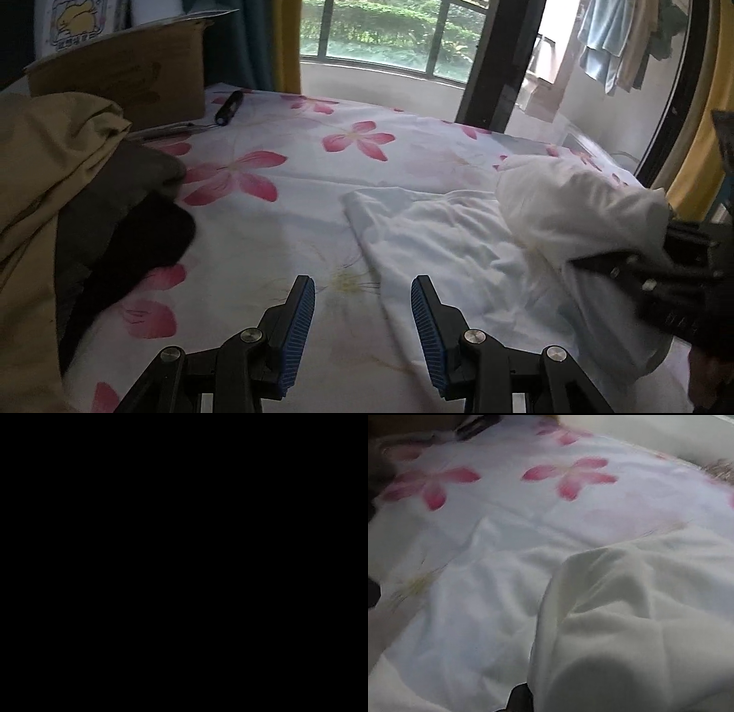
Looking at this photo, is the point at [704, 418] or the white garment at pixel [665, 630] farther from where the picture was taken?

The point at [704, 418], I'd say.

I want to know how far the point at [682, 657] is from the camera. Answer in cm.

7.7 cm from the camera.

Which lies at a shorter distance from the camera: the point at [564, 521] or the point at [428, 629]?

The point at [428, 629] is the nearer one.

